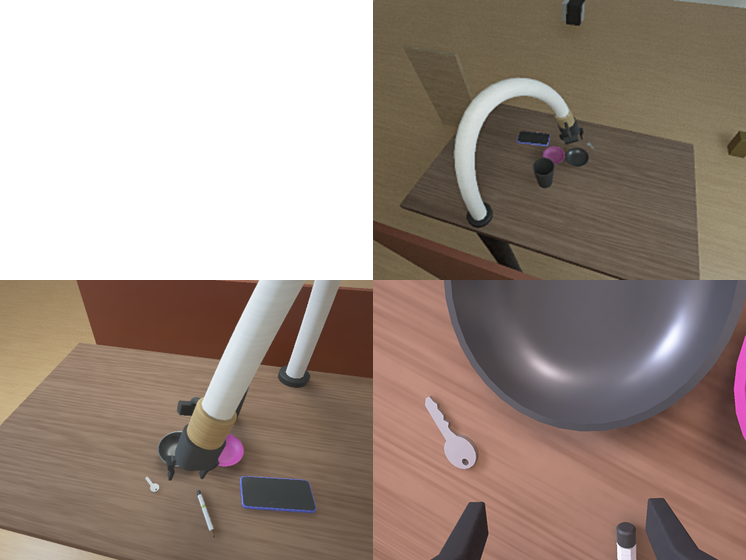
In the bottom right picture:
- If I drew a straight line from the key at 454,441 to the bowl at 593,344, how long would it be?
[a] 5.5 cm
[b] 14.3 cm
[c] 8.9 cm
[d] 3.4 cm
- c
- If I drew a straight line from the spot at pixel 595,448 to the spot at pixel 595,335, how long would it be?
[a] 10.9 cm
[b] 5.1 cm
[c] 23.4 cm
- b
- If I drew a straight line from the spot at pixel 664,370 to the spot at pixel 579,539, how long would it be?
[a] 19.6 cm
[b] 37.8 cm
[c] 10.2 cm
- c
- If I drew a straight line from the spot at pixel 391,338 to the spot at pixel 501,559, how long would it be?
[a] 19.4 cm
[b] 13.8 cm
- b
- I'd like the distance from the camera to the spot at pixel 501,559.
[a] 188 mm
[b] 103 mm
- a
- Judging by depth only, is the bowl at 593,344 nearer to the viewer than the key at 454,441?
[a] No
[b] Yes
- b
